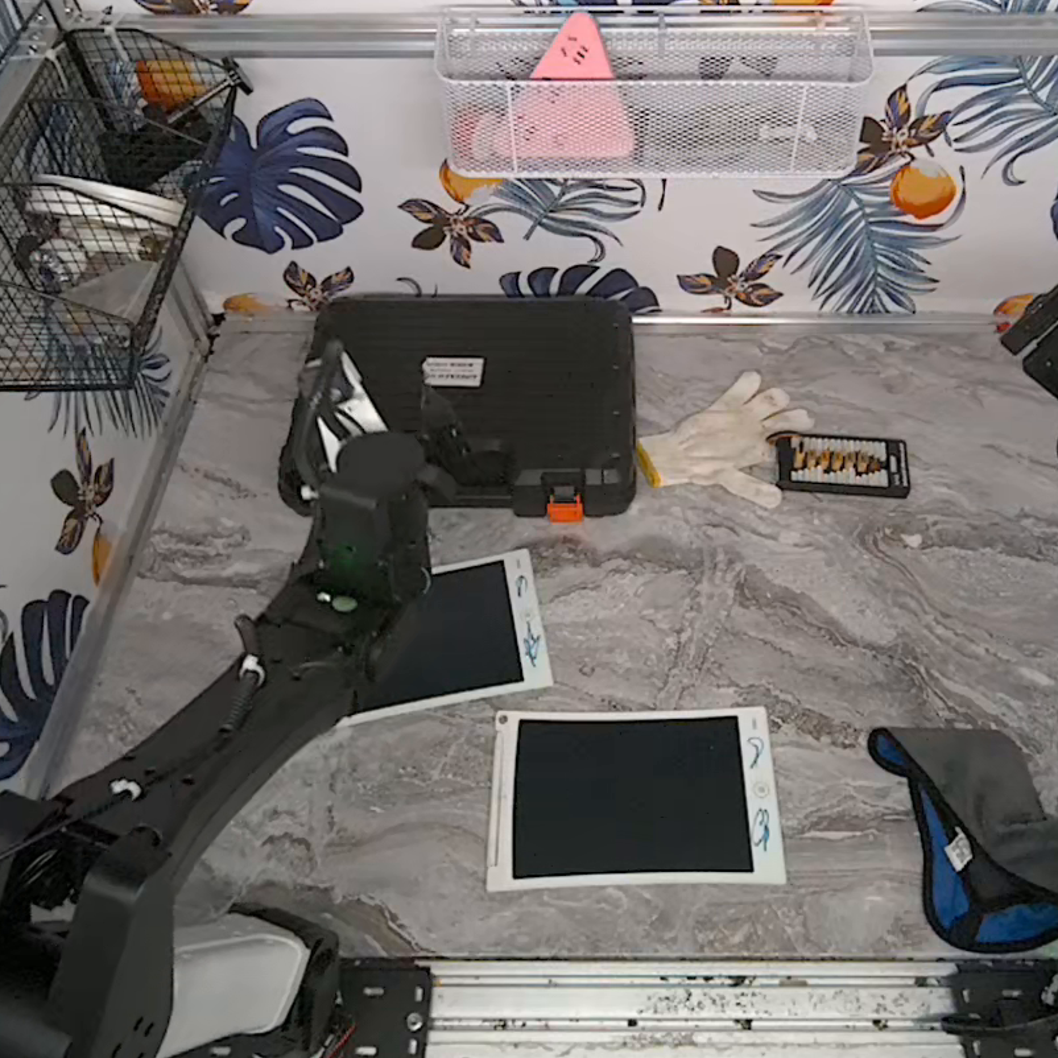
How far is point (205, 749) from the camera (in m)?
0.50
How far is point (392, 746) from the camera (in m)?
0.91
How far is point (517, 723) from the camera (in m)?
0.91
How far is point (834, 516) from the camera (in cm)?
106.3
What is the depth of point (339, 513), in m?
0.62
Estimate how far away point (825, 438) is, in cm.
110.7
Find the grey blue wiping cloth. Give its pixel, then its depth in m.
(1000, 870), 0.813 m
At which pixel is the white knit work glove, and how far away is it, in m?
(728, 442), 1.121 m
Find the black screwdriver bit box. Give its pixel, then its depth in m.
(880, 467), 1.084 m
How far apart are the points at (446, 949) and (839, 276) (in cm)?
86.7
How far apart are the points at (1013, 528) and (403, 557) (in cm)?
69.4
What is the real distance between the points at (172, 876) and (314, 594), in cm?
18.6
